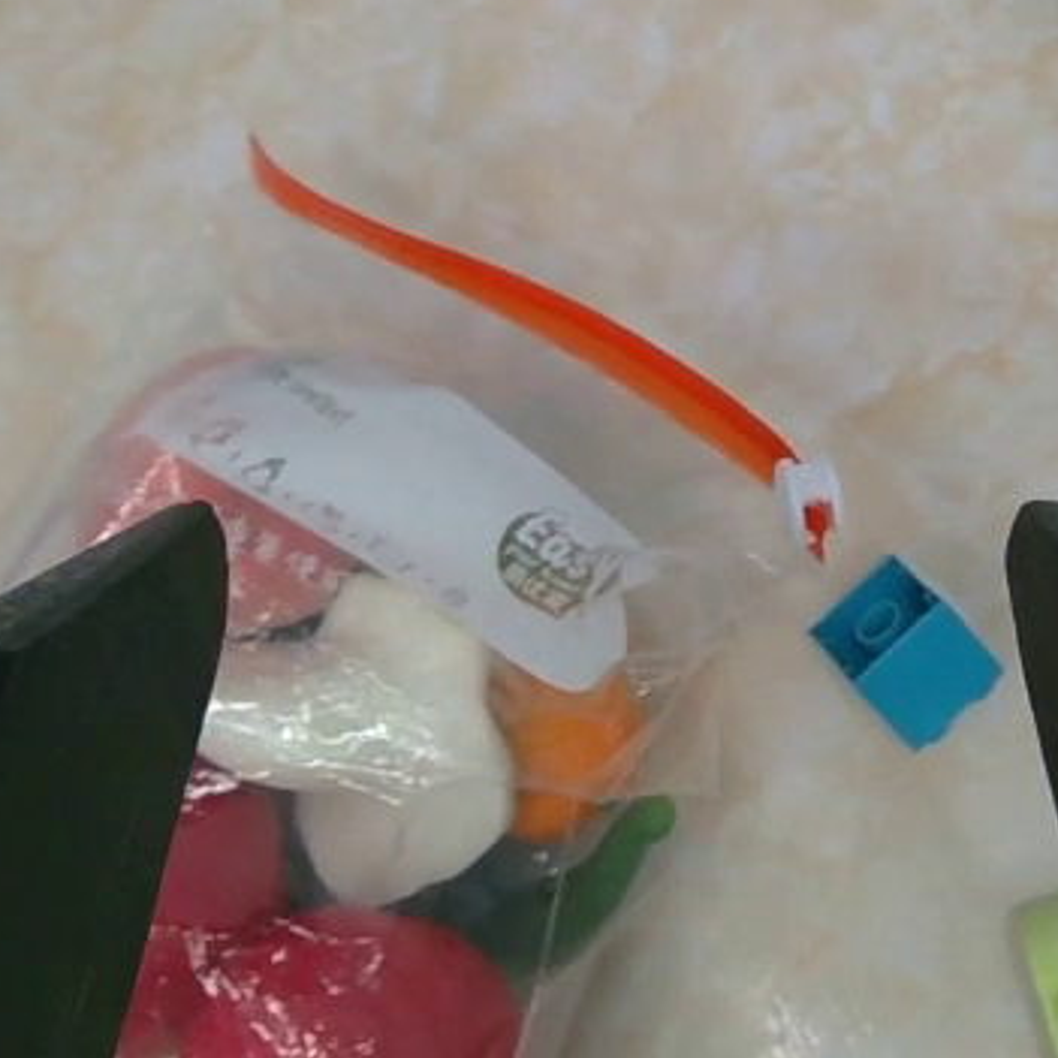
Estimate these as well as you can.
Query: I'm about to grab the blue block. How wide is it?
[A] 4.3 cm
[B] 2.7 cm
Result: [A] 4.3 cm
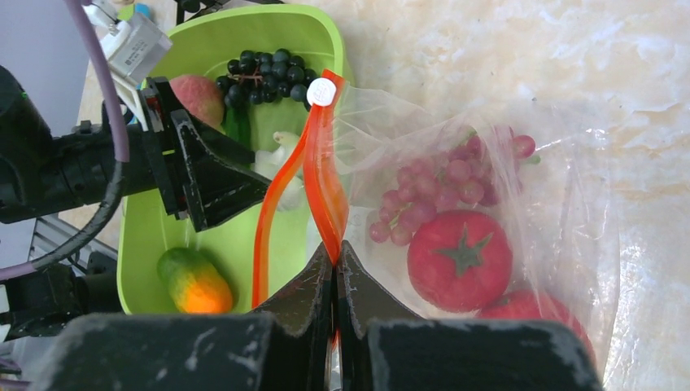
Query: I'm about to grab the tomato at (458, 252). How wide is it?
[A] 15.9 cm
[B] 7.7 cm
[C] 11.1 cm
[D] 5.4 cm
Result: [B] 7.7 cm
